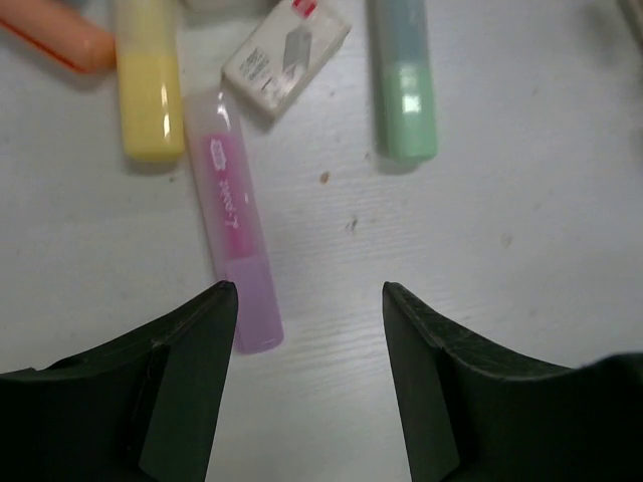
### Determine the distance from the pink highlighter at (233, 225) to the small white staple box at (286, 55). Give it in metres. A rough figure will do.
0.08

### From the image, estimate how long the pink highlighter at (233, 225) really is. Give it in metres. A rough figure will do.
0.12

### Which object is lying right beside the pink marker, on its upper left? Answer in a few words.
the yellow marker

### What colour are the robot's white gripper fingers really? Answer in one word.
Black

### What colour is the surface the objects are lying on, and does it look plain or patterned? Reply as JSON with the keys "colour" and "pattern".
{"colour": "light grey", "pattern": "plain"}

